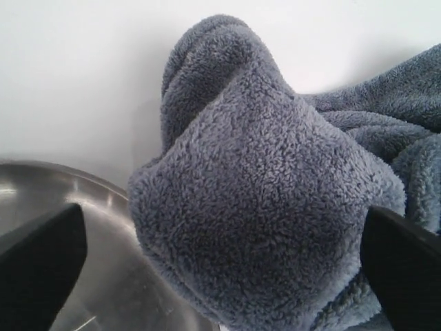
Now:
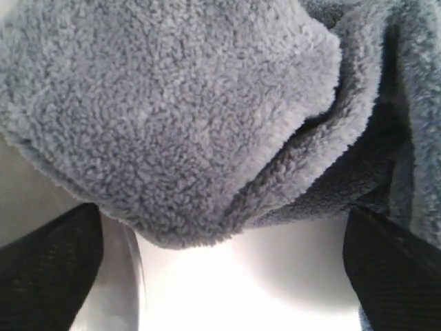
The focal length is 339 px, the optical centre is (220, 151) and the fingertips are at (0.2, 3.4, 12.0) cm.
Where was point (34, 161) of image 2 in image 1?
[164, 274]
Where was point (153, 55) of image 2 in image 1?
[257, 198]
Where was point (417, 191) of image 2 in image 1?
out of view
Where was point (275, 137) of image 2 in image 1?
[353, 265]
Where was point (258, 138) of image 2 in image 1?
[339, 267]
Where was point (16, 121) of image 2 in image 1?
[159, 245]
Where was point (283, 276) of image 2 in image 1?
out of view
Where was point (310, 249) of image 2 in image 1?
out of view
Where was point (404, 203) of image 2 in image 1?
out of view
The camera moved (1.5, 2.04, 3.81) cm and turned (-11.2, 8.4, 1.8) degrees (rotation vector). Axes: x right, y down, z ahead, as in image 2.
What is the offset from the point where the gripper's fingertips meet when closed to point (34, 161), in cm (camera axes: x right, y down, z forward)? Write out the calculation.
Match in image 1: (164, 274)
Lens distortion: small
Corrected for the turn = (164, 274) rotated by (11.2, -8.4, -1.8) degrees = (118, 208)
Disparity in x = 118 - 34 = 84 px
Pixels from centre = 118 - 220 = -102 px
Depth = (focal length × move right - pixels from centre × move ahead) / disparity = (339 × 1.5 - (-102) × 3.81) / 84 = (508.5 - (-388.62)) / 84 = 897.12 / 84 = 10.7 cm
Right of the camera = (x - centre x) × depth / focal length = (34 - 220) × 10.7 / 339 = -5.9 cm
Down from the camera = (y - centre y) × depth / focal length = (161 - 151) × 10.7 / 339 = 0.3 cm
From the fingertips = (right, down, depth) - fingertips = (-5.9, 0.3, 10.7) - (0.2, 3.4, 12.0) = (-6.1, -3.1, -1.3) cm
Between the fingers? no
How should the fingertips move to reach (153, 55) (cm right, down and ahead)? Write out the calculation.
Match in image 1: (257, 198)
Lens distortion: small
Corrected for the turn = (257, 198) rotated by (11.2, -8.4, -1.8) degrees = (207, 131)
Disparity in y = 131 - 55 = 76 px
Pixels from centre = 131 - 151 = -20 px
Depth = (focal length × move down - pixels from centre × move ahead) / disparity = (339 × 2.04 - (-20) × 3.81) / 76 = (691.56 - (-76.2)) / 76 = 767.76 / 76 = 10.1 cm
Right of the camera = (x - centre x) × depth / focal length = (153 - 220) × 10.1 / 339 = -2.0 cm
Down from the camera = (y - centre y) × depth / focal length = (55 - 151) × 10.1 / 339 = -2.9 cm
From the fingertips = (right, down, depth) - fingertips = (-2.0, -2.9, 10.1) - (0.2, 3.4, 12.0) = (-2.2, -6.3, -1.9) cm
Between the fingers? no
